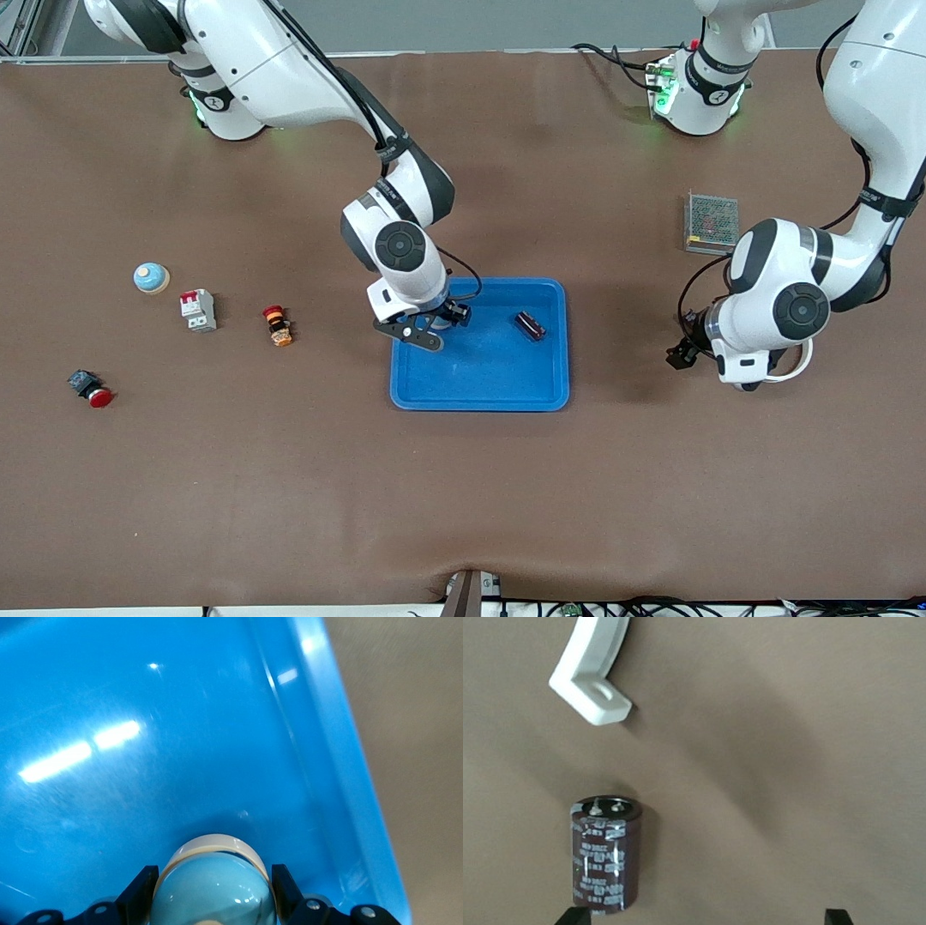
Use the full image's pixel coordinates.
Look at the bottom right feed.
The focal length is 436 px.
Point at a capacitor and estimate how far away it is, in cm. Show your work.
Location: (606, 855)
Opposite edges: (606, 795), (606, 913)
Span in pixels = 913 - 795 = 118 px
Real span ~ 5.3 cm
Depth = focal length * real span / span in pixels = 436 * 5.3 / 118 = 19.6 cm
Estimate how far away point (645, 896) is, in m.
0.220
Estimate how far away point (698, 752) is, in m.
0.192
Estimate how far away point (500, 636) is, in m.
0.190
